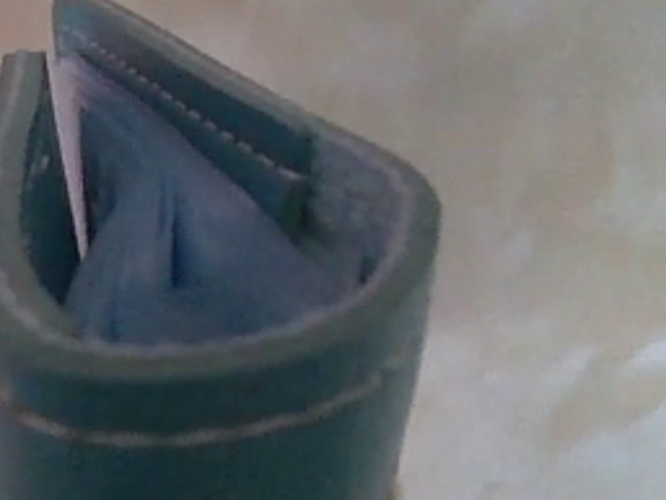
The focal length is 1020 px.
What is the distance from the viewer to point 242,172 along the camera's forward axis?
3.17 inches

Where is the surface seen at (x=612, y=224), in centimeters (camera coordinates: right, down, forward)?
(5.5, -0.5, 21.6)

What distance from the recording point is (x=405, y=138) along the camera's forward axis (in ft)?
0.709

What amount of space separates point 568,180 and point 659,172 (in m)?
0.017

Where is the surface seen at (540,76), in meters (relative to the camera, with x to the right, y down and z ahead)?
(0.041, -0.034, 0.216)

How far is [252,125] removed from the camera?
8.0 cm

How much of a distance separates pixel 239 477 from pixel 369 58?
0.175 m

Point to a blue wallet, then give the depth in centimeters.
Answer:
(187, 477), 4.8 centimeters

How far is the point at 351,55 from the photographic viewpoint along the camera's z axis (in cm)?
21.6

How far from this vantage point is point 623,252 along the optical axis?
0.216 m

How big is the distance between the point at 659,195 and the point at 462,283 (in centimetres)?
4.2

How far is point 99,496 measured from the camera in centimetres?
4.8

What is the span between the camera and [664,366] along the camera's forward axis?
216mm

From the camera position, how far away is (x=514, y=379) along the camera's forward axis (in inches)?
8.50

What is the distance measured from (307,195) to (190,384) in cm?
3.1
